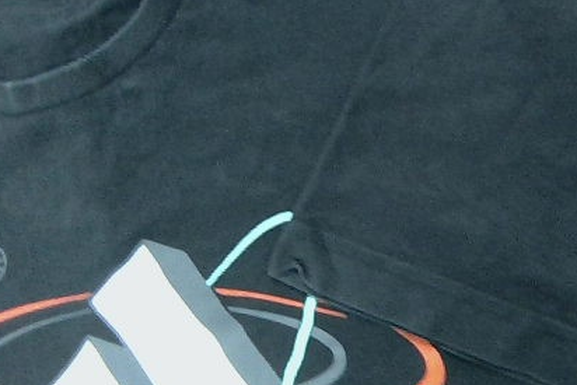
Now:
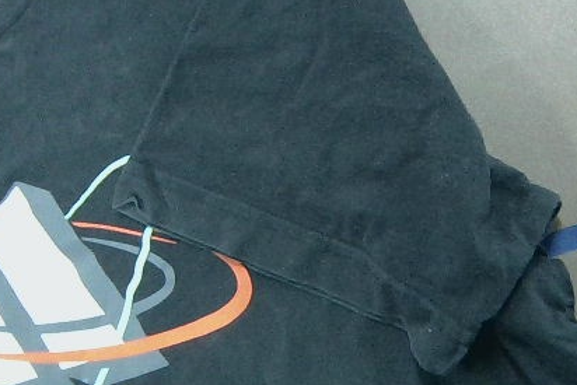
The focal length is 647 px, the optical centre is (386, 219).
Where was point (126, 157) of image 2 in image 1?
[284, 215]
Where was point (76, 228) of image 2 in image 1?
[220, 296]
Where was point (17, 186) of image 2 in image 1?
[144, 245]
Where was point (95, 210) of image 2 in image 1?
[245, 276]
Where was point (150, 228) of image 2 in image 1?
[313, 299]
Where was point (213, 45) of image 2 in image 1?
[394, 87]
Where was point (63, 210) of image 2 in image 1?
[203, 274]
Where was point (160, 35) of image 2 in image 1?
[323, 74]
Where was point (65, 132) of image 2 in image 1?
[205, 182]
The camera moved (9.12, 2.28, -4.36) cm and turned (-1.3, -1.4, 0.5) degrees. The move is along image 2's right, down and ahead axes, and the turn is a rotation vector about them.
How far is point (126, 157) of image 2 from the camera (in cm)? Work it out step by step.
Match in image 1: (284, 215)
Lens distortion: small
Without the rotation = (284, 215) rotated by (1.3, 1.4, -0.5) degrees = (300, 201)
Parallax in x = 300 - 126 = 174 px
Pixels from centre = 300 - 386 = -86 px
Depth = (focal length · move right - pixels from centre · move ahead) / parallax = (647 · 9.12 - (-86) · (-4.36)) / 174 = (5900.64 - 374.96) / 174 = 5525.68 / 174 = 31.8 cm
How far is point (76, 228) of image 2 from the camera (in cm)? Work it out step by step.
Match in image 1: (220, 296)
Lens distortion: small
Without the rotation = (220, 296) rotated by (1.3, 1.4, -0.5) degrees = (238, 282)
Parallax in x = 238 - 76 = 162 px
Pixels from centre = 238 - 386 = -148 px
Depth = (focal length · move right - pixels from centre · move ahead) / parallax = (647 · 9.12 - (-148) · (-4.36)) / 162 = (5900.64 - 645.28) / 162 = 5255.36 / 162 = 32.4 cm
